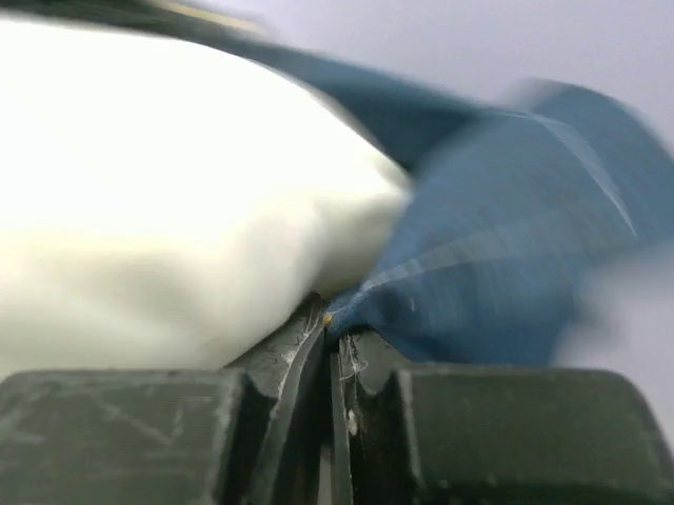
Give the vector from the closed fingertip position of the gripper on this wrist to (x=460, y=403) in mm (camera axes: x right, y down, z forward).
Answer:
(12, -7, -117)

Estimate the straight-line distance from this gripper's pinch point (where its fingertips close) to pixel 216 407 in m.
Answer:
0.118

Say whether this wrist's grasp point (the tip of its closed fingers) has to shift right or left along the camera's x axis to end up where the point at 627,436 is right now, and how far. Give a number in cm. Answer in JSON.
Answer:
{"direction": "right", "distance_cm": 2.5}

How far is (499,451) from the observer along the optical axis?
0.030 metres

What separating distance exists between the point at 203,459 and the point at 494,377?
23 mm

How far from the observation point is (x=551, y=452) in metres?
0.030

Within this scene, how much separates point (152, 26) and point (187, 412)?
184mm

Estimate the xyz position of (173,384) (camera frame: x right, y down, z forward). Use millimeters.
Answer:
(-13, 11, 33)

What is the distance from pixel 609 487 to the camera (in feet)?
0.093

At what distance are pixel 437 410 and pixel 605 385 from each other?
0.047ft

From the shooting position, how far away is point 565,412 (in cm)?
3.2

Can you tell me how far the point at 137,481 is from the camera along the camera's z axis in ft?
0.094

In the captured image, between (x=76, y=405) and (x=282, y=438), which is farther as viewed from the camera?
(x=282, y=438)

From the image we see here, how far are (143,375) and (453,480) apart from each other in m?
0.025

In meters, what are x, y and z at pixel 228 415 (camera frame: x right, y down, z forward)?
(-0.008, 0.013, 0.032)

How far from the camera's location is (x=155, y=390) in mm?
33

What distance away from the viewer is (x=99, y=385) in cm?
3.3

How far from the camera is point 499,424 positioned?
1.22 inches

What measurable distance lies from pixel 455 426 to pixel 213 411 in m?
0.018

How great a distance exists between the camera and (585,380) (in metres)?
0.034

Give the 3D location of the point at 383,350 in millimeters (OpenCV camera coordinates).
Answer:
(11, 22, 89)

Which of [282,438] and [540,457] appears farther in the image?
[282,438]
